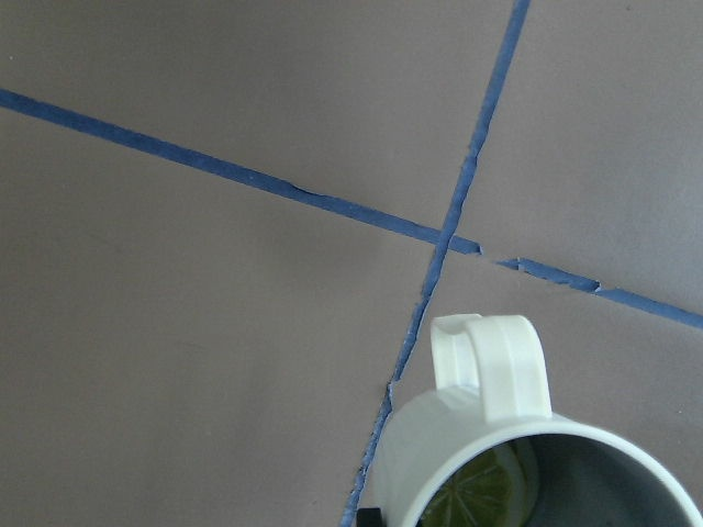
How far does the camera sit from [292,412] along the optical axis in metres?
0.35

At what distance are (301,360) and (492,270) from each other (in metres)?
0.14

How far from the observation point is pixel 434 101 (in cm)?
33.0

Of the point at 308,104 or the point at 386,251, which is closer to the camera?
the point at 308,104

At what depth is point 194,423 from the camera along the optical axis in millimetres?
335

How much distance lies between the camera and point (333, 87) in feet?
1.04

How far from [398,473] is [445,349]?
0.163 feet

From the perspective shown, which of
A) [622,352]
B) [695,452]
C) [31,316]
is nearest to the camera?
[31,316]

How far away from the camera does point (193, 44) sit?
0.30 m

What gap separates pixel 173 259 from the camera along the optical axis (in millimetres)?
317

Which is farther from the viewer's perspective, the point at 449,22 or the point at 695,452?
the point at 695,452

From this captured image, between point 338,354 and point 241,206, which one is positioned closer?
point 241,206

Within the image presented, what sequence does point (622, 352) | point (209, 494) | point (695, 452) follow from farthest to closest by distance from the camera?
1. point (695, 452)
2. point (622, 352)
3. point (209, 494)

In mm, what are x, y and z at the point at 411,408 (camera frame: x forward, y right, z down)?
(206, 24, 57)

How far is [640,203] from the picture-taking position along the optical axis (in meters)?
0.37

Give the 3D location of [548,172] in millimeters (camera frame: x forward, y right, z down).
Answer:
(351, 135, -64)

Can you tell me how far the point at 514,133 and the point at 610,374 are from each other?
0.20 metres

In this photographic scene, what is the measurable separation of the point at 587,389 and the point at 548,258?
0.352 ft

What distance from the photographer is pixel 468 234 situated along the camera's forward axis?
13.70 inches

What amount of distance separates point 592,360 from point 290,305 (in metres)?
0.23

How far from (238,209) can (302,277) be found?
5.9 centimetres

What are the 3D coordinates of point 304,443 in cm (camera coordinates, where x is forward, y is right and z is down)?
(35.1, -3.2, 12.1)

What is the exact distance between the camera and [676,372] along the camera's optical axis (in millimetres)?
395
